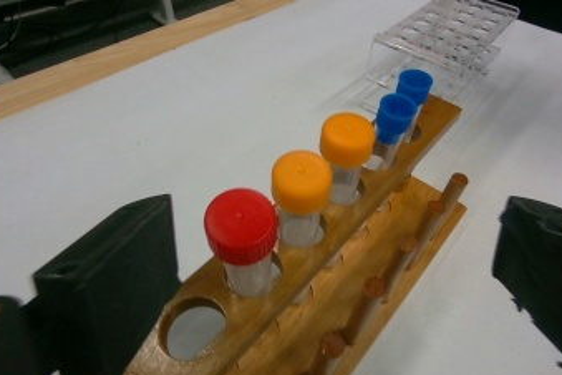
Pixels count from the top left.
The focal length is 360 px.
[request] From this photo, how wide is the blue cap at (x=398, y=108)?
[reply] About 15 mm
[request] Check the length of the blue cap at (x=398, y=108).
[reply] About 22 mm
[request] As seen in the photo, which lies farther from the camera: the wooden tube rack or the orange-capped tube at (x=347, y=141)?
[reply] The wooden tube rack
